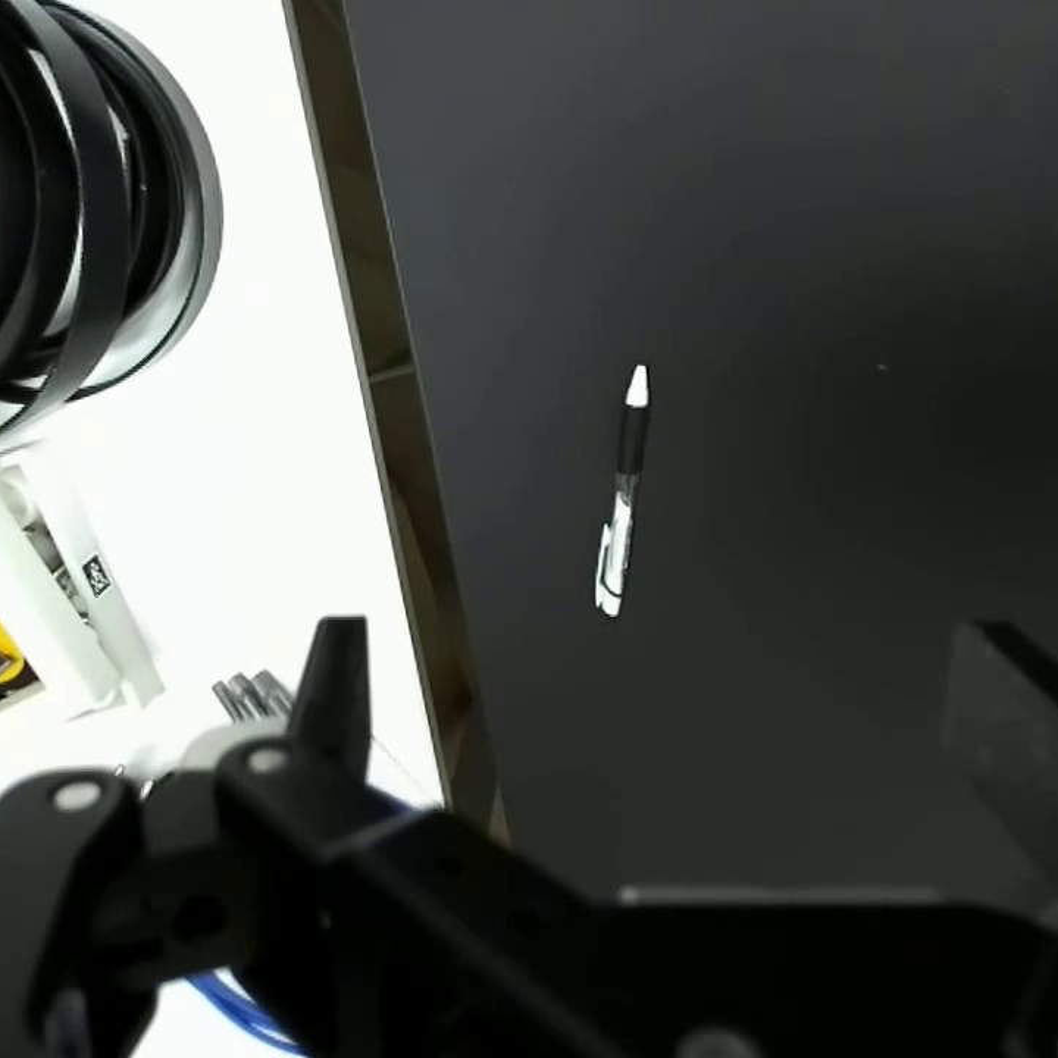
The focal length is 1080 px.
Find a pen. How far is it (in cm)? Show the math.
Pixel: (616, 534)
Opposite edges: (605, 614), (641, 365)
Apparent size = √((641 - 605)² + (614 - 365)²) = 252 px
Actual size ≈ 13.2 cm
Distance = focal length × actual size / apparent size = 1080 × 13.2 / 252 = 56.6 cm
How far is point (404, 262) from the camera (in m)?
0.520
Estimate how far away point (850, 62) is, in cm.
46.9
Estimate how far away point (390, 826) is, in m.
0.097
